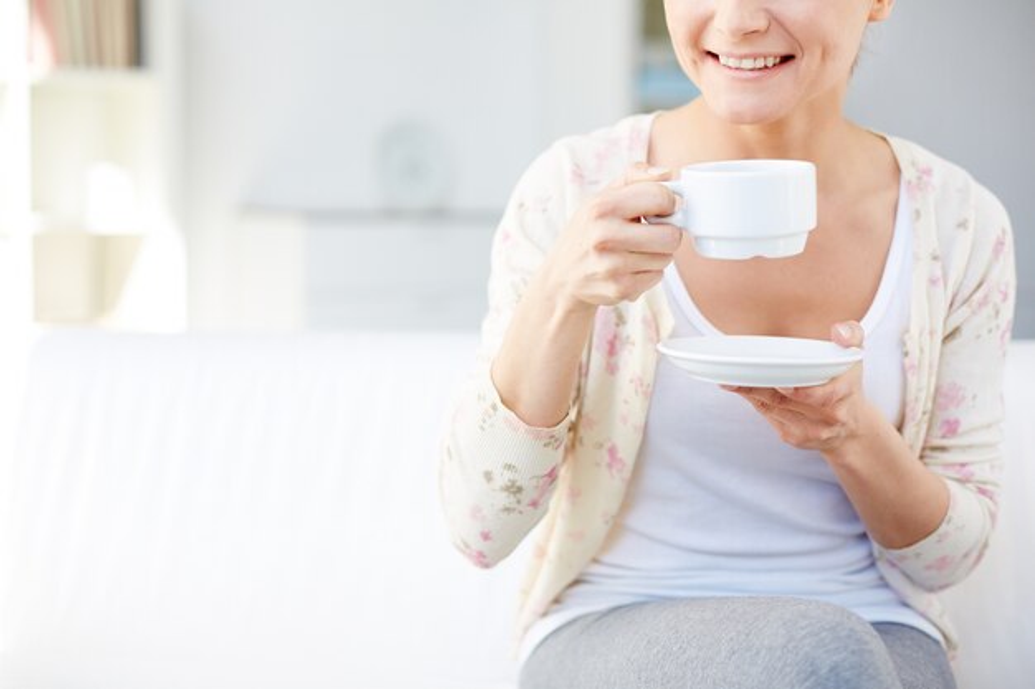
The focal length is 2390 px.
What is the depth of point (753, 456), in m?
1.918
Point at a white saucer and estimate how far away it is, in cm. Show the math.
Position in the image: (759, 359)
Edges: (658, 351), (858, 361)
Apparent size = √((858 − 658)² + (361 − 351)²) = 200 px
Actual size ≈ 14.0 cm
Depth = focal length × actual size ÷ apparent size = 2390 × 14.0 ÷ 200 = 167.3 cm
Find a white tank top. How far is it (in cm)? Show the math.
Position in the image: (746, 488)
Edges: (521, 660), (911, 230)
Apparent size = √((911 − 521)² + (660 − 230)²) = 581 px
Actual size ≈ 46.8 cm
Depth = focal length × actual size ÷ apparent size = 2390 × 46.8 ÷ 581 = 192.5 cm
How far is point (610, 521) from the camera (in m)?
1.927
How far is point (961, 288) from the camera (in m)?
1.991
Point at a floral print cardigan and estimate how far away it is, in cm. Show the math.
Position in the image: (627, 357)
Edges: (448, 422), (1004, 342)
Apparent size = √((1004 − 448)² + (422 − 342)²) = 562 px
Actual size ≈ 45.8 cm
Depth = focal length × actual size ÷ apparent size = 2390 × 45.8 ÷ 562 = 194.8 cm
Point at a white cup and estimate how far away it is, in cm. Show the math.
Position in the image: (746, 207)
Edges: (643, 218), (815, 207)
Apparent size = √((815 − 643)² + (218 − 207)²) = 172 px
Actual size ≈ 11.9 cm
Depth = focal length × actual size ÷ apparent size = 2390 × 11.9 ÷ 172 = 165.4 cm
